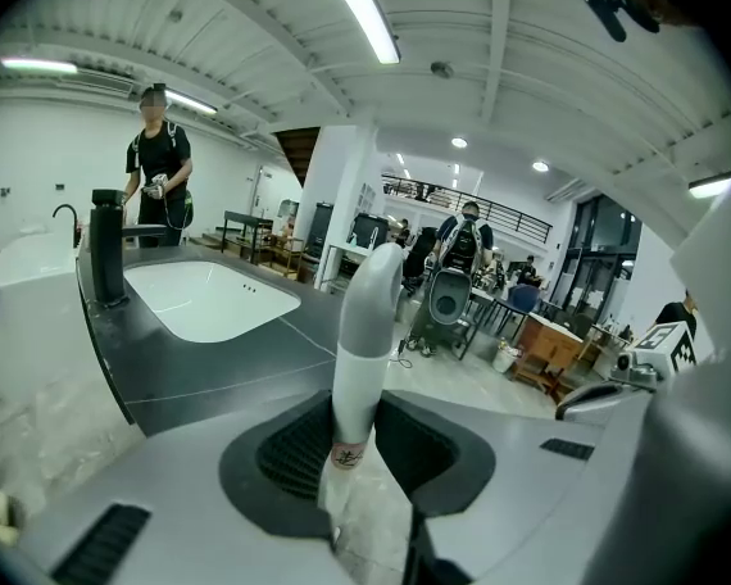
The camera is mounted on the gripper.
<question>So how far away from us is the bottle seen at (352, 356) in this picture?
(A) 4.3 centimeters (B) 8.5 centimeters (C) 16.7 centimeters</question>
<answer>B</answer>
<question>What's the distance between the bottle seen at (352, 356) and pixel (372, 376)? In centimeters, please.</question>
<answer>1.5 centimeters</answer>
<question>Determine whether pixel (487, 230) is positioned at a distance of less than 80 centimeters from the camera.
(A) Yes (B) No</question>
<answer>B</answer>
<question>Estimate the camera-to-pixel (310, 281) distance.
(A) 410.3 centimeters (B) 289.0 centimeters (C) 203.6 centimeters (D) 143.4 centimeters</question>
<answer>B</answer>
